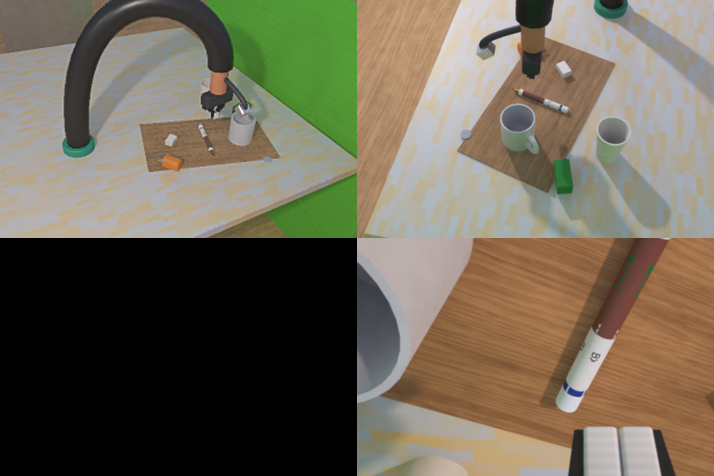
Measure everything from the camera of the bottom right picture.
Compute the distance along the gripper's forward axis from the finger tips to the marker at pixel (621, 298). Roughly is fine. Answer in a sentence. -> Moving straight along its axis, the tool tip reaches the level of the marker at pixel (621, 298) after 9 centimetres.
